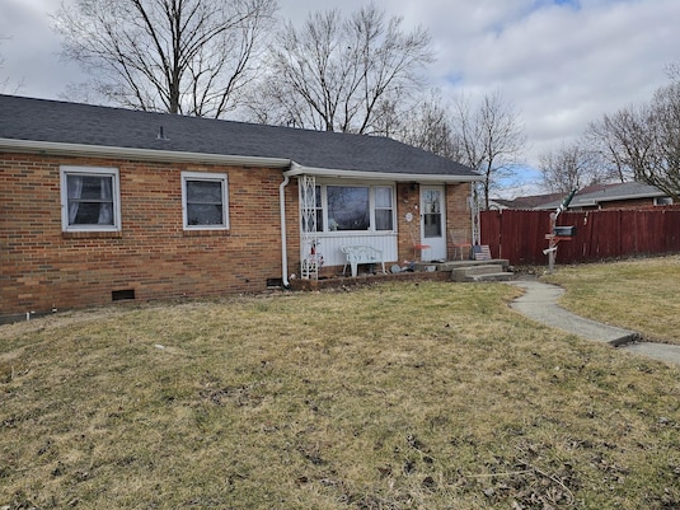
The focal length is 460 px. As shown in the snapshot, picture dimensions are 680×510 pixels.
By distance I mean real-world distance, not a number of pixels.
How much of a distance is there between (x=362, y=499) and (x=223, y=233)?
7875 mm

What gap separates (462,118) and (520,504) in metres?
32.6

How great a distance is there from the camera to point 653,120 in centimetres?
2348

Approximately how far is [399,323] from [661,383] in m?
2.88

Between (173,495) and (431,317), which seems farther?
(431,317)

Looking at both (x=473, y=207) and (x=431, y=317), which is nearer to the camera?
(x=431, y=317)

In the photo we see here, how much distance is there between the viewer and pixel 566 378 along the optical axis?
4.42 metres

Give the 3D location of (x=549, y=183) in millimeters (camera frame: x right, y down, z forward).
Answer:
(21613, -7409, 48344)

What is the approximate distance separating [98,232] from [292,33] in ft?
69.6

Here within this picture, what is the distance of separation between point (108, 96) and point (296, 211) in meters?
17.2

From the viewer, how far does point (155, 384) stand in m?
4.16

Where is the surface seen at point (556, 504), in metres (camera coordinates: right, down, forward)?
(1.20, 1.38, 2.65)

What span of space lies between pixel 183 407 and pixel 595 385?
3.60 meters

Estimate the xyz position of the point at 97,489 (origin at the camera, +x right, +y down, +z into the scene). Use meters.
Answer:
(-1.40, 1.35, 2.65)

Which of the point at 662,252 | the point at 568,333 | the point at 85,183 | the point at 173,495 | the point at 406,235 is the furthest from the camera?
the point at 662,252

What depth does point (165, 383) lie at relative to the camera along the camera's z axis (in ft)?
13.8

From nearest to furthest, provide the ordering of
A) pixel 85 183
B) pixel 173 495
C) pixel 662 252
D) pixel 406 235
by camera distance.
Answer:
pixel 173 495 → pixel 85 183 → pixel 406 235 → pixel 662 252

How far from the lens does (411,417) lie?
3.57 metres

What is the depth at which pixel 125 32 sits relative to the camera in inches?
873

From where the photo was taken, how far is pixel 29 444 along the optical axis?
10.4ft

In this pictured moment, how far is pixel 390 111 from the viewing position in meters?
27.4

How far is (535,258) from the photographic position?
15.3m

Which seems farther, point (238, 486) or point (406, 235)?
point (406, 235)
